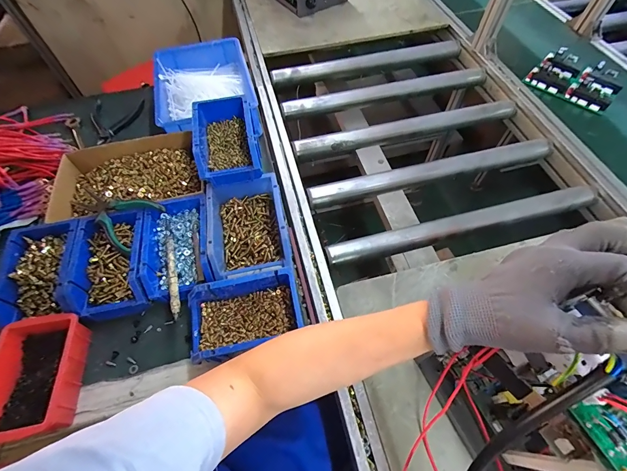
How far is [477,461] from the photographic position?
0.934ft

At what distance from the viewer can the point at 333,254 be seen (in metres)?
0.595

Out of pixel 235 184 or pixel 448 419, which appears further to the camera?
pixel 235 184

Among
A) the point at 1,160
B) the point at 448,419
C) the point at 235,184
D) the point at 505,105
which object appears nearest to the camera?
the point at 448,419

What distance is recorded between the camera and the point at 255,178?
54.0cm

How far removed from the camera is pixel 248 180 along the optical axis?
0.539m

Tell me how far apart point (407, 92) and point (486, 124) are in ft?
2.824

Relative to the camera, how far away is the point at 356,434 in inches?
17.13

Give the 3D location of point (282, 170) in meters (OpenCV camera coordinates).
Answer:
(-0.069, -0.142, 0.689)

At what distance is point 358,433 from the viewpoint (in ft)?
1.428

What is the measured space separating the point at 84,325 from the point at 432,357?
519 mm

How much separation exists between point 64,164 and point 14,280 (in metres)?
0.238

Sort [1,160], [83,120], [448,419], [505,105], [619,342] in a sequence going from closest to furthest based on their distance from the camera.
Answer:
[619,342]
[448,419]
[1,160]
[83,120]
[505,105]

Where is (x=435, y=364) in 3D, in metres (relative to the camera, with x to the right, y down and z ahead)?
(0.179, 0.189, 0.459)

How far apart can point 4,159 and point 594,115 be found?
1.319 metres

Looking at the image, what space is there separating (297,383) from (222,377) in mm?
72

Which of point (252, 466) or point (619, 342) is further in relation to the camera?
point (252, 466)

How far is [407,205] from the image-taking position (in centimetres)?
92.9

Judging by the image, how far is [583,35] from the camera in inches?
36.82

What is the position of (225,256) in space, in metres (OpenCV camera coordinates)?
(-0.147, 0.035, 0.523)

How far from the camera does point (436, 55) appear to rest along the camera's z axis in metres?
0.951

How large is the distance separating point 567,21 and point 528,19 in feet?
0.355

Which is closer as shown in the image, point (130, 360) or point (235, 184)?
point (130, 360)
